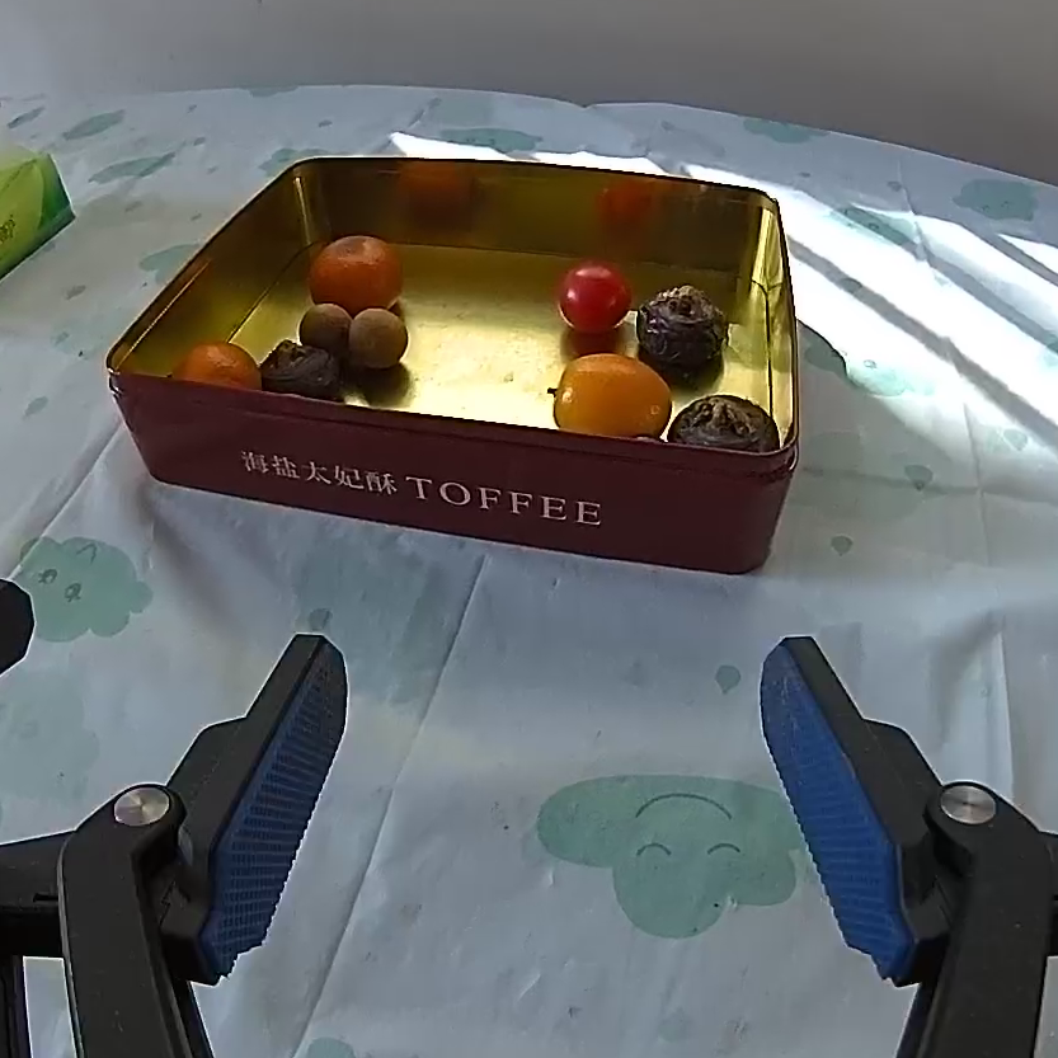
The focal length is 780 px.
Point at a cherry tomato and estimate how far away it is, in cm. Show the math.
Position in the image: (616, 395)
Edges: (557, 387), (669, 402)
Size in the image = √((669 - 557)² + (402 - 387)²) = 113 px
Real size ≈ 3.9 cm
Distance = focal length · real size / size in the image = 780 · 3.9 / 113 = 26.9 cm
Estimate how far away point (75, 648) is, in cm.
21.7
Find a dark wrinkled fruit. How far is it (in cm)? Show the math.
Position in the image: (680, 327)
Edges: (682, 286), (682, 377)
Size in the image = 377 - 286 = 91 px
Real size ≈ 3.7 cm
Distance = focal length · real size / size in the image = 780 · 3.7 / 91 = 31.7 cm
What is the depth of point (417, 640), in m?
0.226
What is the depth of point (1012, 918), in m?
0.053
